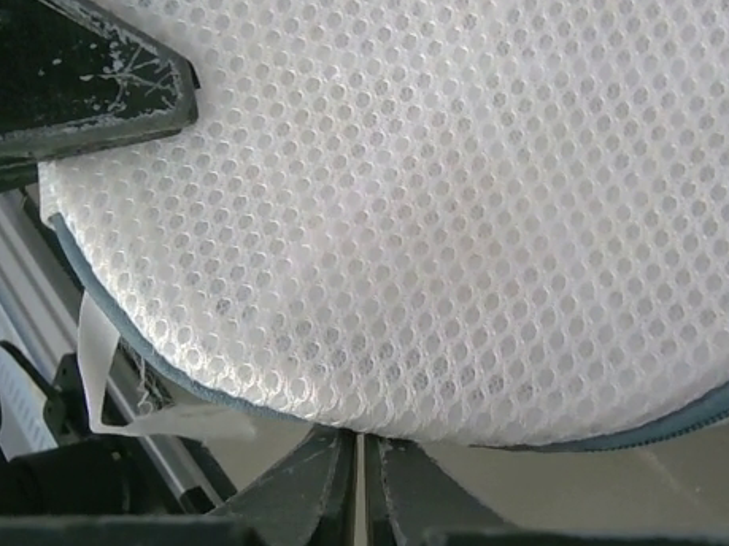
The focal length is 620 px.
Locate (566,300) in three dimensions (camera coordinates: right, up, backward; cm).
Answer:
(3.5, -0.5, -10.8)

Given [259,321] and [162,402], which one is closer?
[259,321]

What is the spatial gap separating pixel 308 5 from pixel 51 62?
0.160 feet

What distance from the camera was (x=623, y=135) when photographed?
10.9 centimetres

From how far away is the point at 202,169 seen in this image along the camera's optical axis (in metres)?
0.122

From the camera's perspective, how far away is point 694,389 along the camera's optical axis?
10.2 cm

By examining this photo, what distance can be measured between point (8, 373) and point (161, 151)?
49.6cm

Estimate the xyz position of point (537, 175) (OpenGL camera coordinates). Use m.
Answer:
(0.031, 0.017, -0.112)

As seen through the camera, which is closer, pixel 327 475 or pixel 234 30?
pixel 327 475

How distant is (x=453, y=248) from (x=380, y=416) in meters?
0.033

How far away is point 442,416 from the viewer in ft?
0.351

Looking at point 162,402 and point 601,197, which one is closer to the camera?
point 601,197

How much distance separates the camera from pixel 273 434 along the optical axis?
332 millimetres

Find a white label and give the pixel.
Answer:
[172,422]

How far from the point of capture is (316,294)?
0.115 m

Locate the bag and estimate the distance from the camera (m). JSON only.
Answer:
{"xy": [505, 169], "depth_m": 0.113}

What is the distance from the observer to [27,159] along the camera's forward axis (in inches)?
4.79

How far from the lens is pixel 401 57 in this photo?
4.66 inches

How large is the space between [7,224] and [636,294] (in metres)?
0.555
